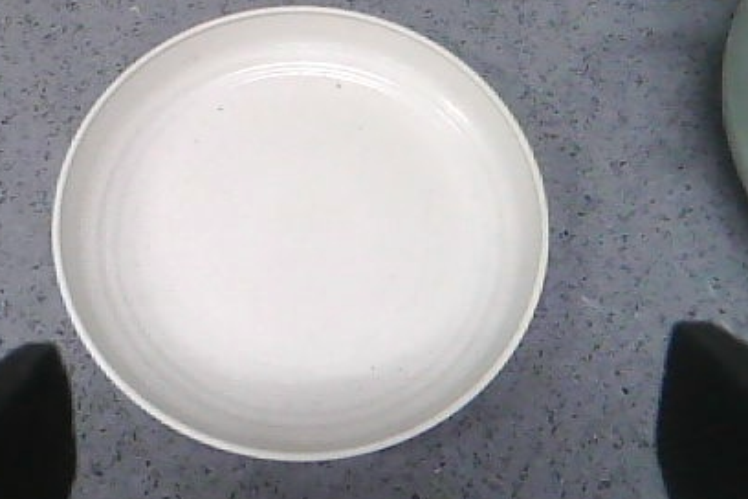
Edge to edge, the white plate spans 19 centimeters.
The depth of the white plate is 37 centimeters.
